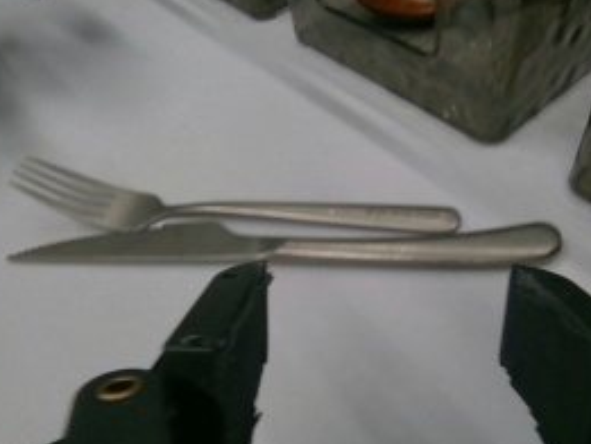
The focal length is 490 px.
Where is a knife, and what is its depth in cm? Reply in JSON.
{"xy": [189, 243], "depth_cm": 20.6}
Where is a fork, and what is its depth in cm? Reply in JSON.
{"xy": [109, 207], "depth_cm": 22.7}
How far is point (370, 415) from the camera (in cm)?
15.7
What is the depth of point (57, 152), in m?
0.261
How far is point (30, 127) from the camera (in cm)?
27.8
